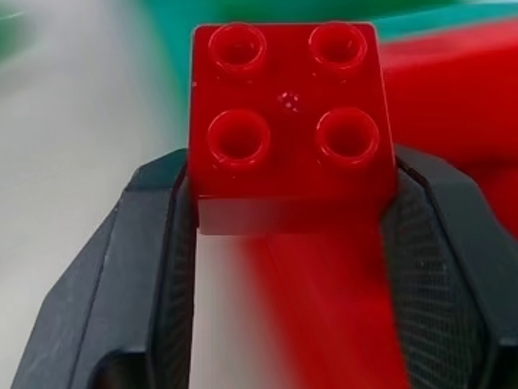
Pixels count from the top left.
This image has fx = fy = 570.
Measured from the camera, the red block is 9 cm away.
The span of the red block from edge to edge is 3 cm.
